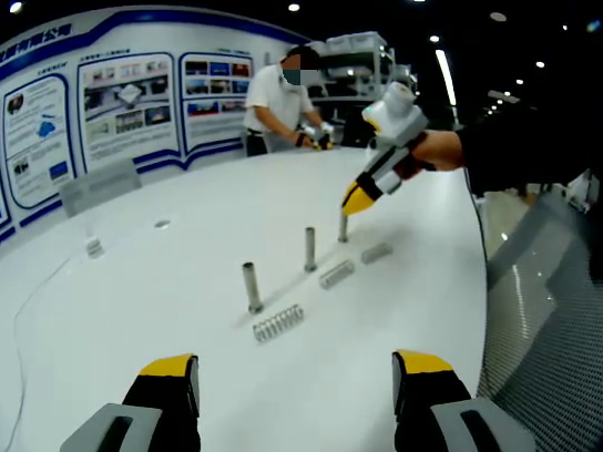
Where along the depth axis is the spot at pixel (263, 411), counting from the camera, in inches?
5.3
How far does the person at (278, 96) lie from the point of view of this shot, in inches? It may not be in the frame, in which case answer "n/a".
52.5
